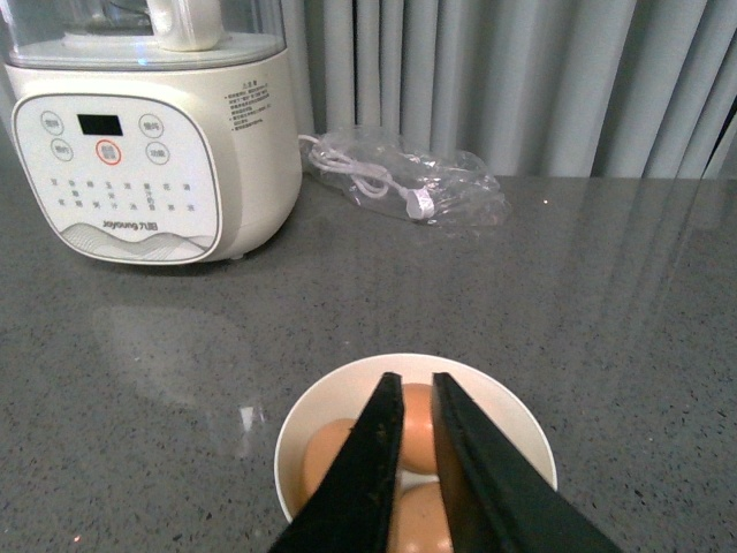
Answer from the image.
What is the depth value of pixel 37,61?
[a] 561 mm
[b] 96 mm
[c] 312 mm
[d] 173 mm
[c] 312 mm
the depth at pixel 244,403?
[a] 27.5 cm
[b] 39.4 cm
[a] 27.5 cm
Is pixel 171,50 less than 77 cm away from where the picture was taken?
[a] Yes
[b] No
[a] Yes
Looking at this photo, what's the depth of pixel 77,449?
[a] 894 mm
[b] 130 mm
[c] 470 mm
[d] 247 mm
[d] 247 mm
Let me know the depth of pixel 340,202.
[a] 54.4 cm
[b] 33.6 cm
[a] 54.4 cm
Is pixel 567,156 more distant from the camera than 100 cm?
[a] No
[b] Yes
[a] No
